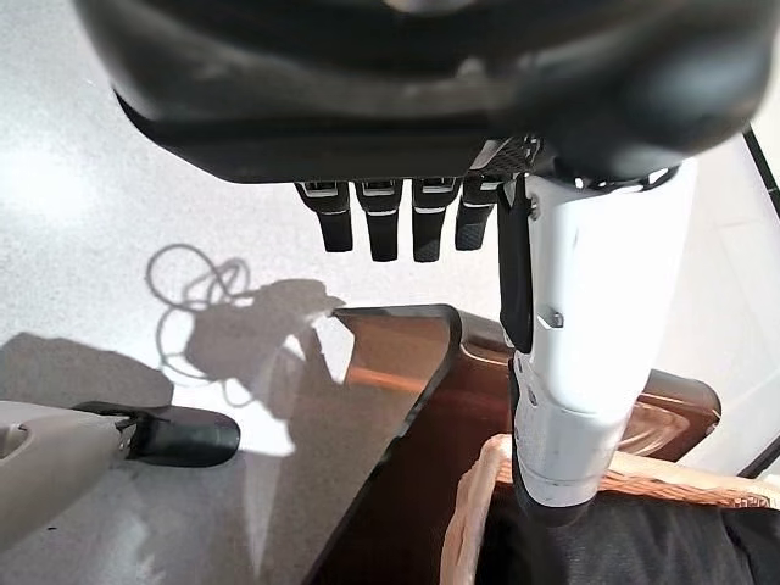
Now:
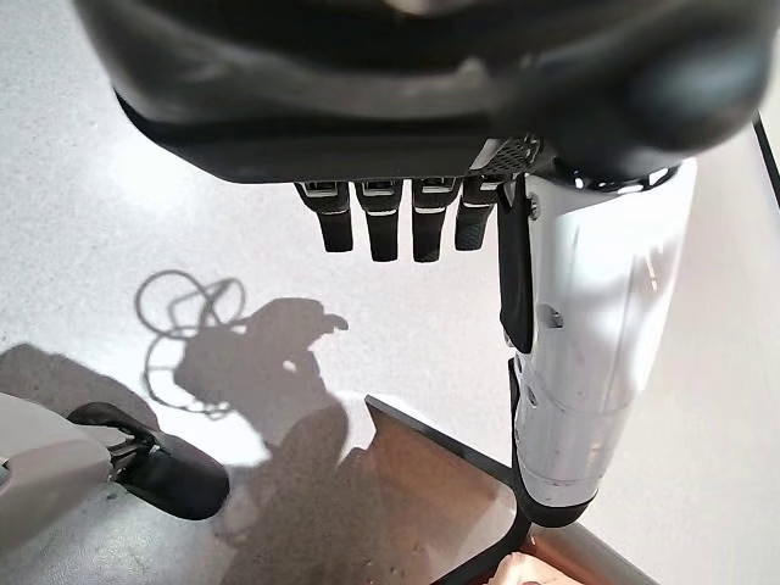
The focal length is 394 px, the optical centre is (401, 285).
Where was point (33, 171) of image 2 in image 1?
out of view
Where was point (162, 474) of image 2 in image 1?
[172, 438]
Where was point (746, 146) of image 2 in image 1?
out of view
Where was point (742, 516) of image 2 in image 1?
[690, 291]
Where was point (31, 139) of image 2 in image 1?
out of view
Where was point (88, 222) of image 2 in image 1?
out of view
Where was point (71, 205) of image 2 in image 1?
out of view
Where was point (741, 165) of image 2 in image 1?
out of view
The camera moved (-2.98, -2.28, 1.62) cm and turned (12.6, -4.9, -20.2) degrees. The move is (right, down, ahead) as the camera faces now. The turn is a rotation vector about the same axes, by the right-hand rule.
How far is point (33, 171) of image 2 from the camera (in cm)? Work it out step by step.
Match in image 1: out of view, so can't triangulate
Depth by eye ≈ 44.5 cm
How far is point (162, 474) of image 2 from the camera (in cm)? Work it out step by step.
Match in image 1: (172, 438)
Lens distortion: small
Without the rotation = (172, 438) rotated by (-12.6, 4.9, 20.2) degrees = (142, 444)
Disparity in y = 444 - 474 = -30 px
Pixels from centre = 444 - 285 = 159 px
Depth = (focal length × move down - pixels from centre × move ahead) / disparity = (394 × (-2.28) - 159 × 1.62) / (-30) = (-898.32 - 257.58) / (-30) = -1155.9 / (-30) = 38.5 cm
